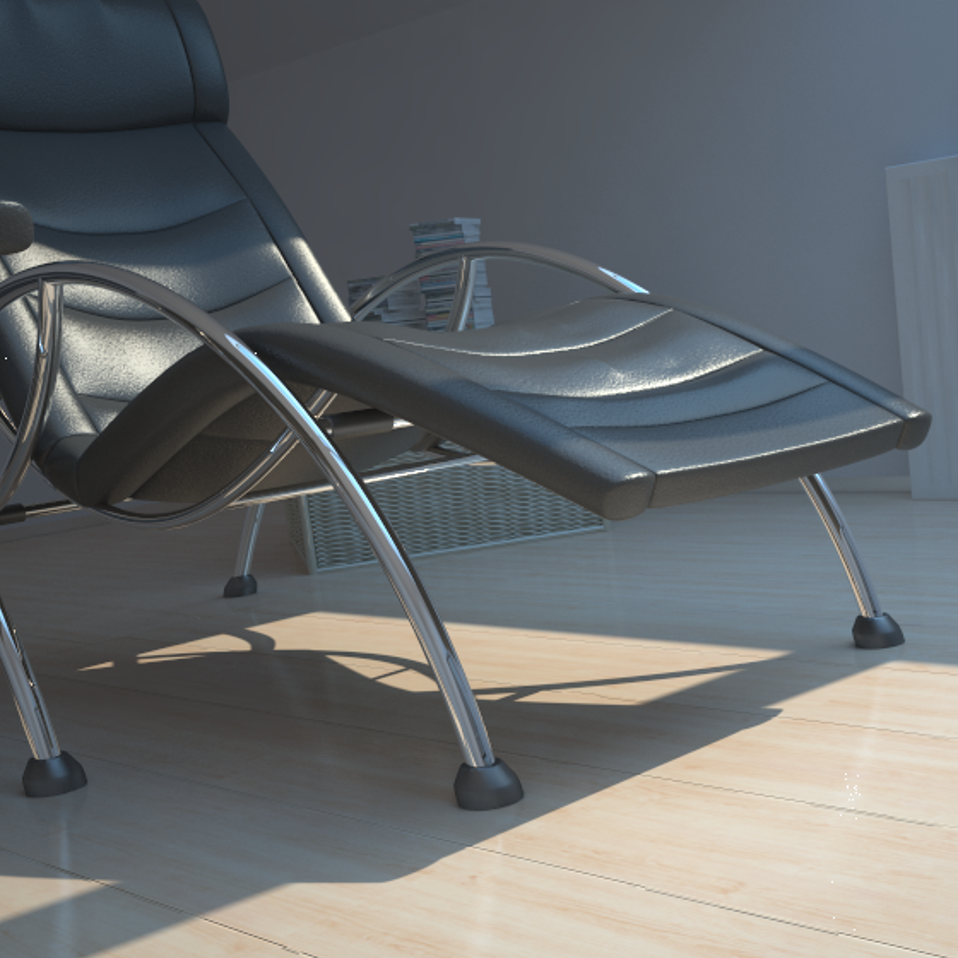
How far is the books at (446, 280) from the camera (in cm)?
382.0
